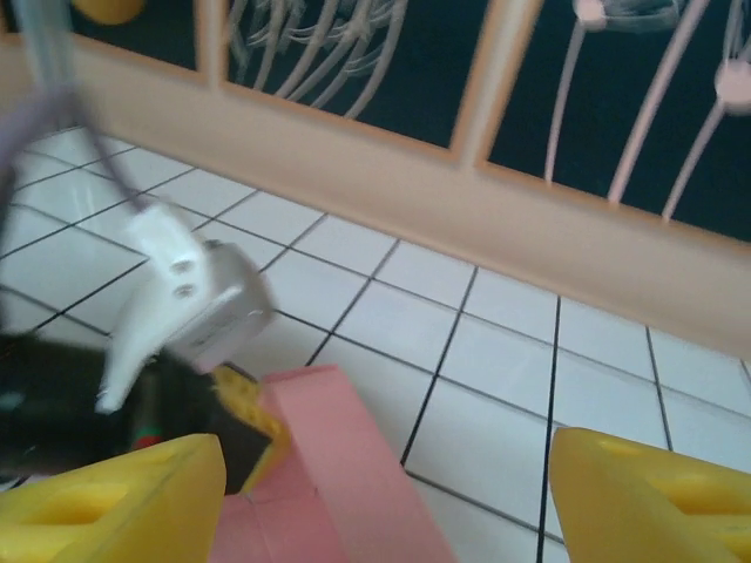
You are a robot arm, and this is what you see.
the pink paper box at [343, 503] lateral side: left
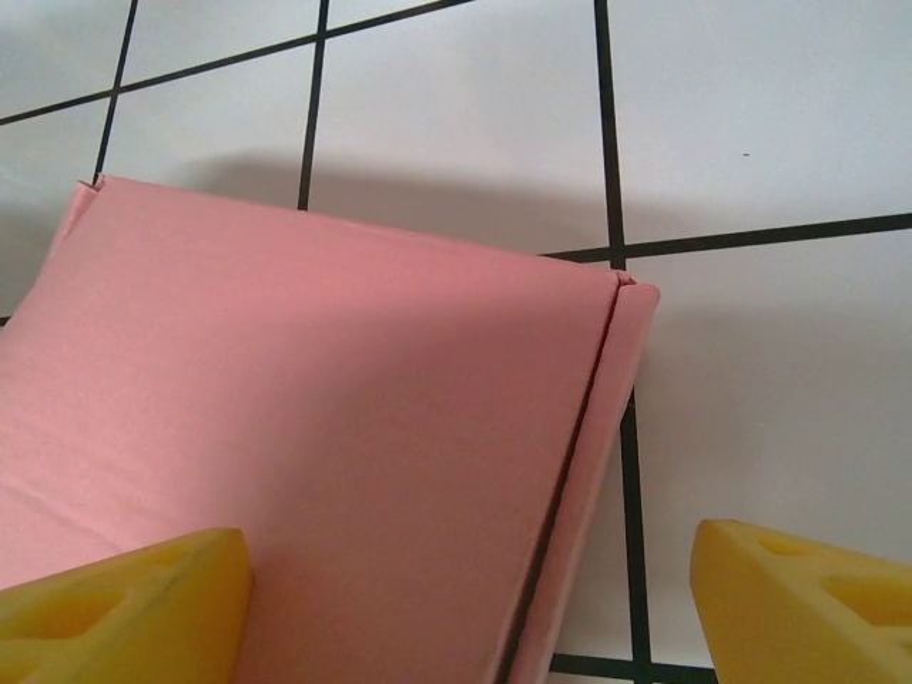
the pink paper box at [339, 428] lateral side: left
